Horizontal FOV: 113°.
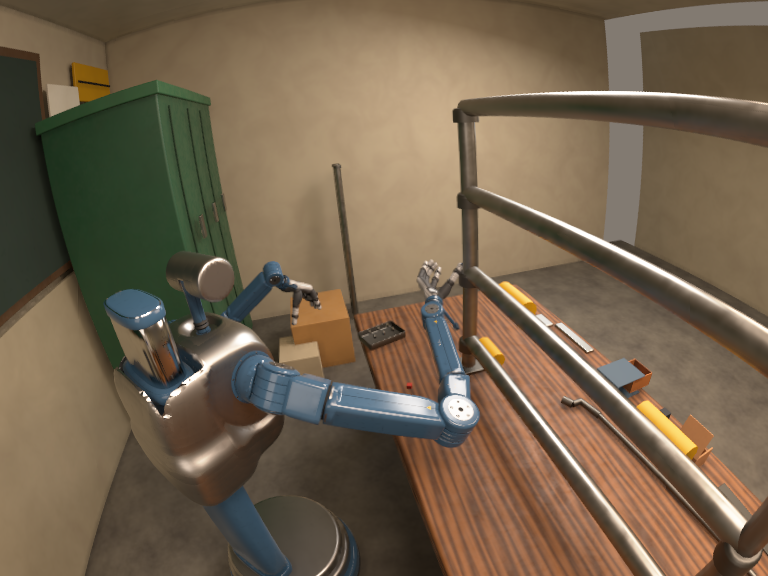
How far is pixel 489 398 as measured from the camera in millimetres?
1439

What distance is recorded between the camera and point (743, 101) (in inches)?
12.35

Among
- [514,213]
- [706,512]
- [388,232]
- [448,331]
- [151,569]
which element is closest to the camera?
[706,512]

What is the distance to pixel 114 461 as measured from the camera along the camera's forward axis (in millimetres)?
2056

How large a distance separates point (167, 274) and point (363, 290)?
3.131 m

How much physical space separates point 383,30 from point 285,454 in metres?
3.579

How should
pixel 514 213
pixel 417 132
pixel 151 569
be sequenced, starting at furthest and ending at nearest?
pixel 417 132 > pixel 151 569 > pixel 514 213

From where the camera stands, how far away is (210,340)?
91.8 cm

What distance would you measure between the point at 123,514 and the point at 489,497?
2161 millimetres

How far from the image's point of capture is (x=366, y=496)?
75.71 inches

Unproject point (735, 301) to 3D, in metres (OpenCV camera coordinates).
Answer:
(4.030, 0.155, 3.183)

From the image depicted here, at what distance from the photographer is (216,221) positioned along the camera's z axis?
269.2 cm

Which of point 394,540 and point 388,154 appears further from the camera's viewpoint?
point 388,154

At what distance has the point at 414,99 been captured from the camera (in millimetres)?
3400

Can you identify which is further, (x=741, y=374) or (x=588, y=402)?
(x=741, y=374)

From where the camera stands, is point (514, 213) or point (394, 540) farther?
point (394, 540)

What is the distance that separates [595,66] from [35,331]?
5.639 metres

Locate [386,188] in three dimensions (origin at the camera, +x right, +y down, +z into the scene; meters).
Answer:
(0.024, -0.965, 3.696)

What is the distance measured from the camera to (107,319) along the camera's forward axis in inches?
81.88

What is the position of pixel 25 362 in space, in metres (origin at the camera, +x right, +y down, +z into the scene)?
(-1.894, 0.394, 1.414)

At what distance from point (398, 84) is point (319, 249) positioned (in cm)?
177.7

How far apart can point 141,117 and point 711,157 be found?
5410mm

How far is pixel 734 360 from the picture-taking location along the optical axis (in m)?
2.370
